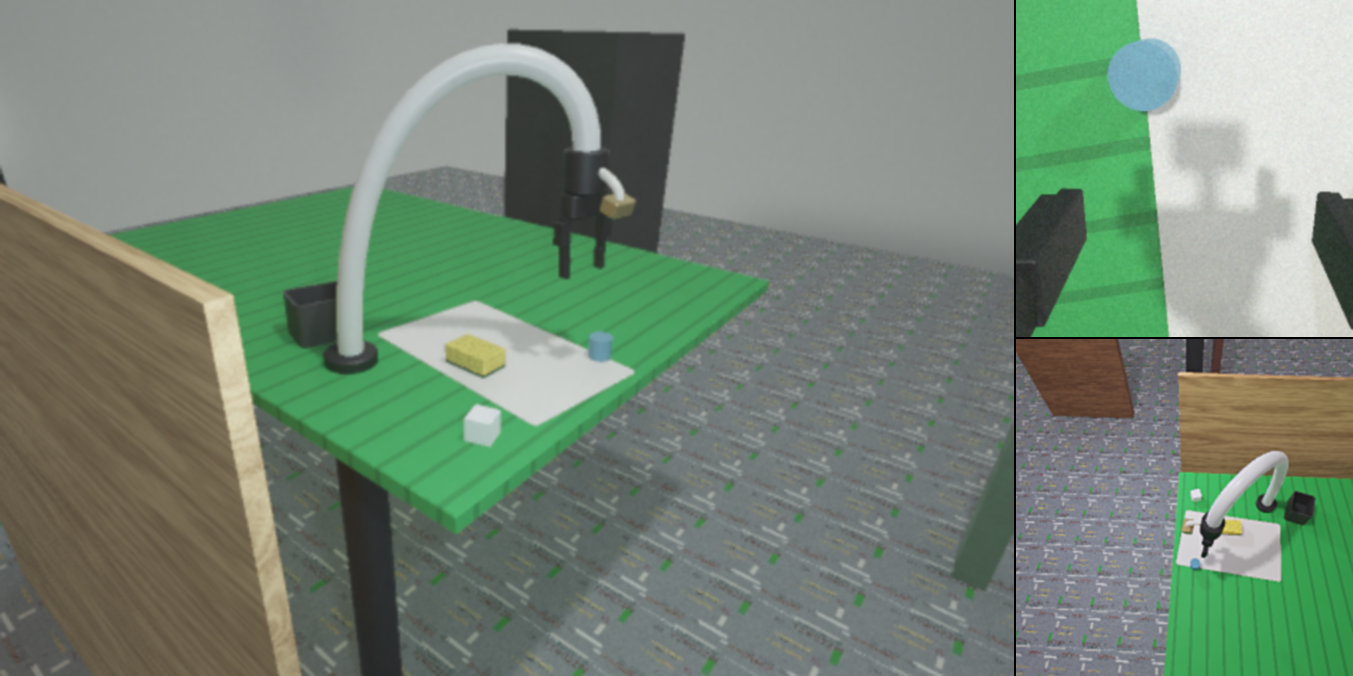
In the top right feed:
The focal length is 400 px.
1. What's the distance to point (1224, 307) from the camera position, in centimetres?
The camera is 32.5 centimetres from point (1224, 307).
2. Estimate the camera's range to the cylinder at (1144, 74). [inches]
Estimated at 8.7 inches.
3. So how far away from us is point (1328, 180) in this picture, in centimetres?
Maybe 28.2 centimetres.
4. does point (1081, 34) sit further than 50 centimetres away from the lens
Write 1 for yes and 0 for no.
0
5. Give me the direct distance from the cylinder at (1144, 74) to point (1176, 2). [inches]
Around 2.3 inches.
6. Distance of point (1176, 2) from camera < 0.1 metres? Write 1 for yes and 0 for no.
0
